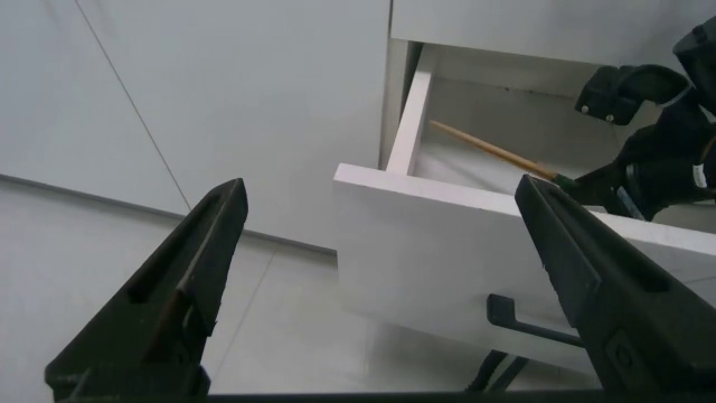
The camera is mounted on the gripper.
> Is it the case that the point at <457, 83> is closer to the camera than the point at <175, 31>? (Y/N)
N
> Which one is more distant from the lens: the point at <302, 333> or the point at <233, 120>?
The point at <302, 333>
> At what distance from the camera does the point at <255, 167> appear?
About 22.6 in
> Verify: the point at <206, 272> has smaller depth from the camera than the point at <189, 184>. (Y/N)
Y
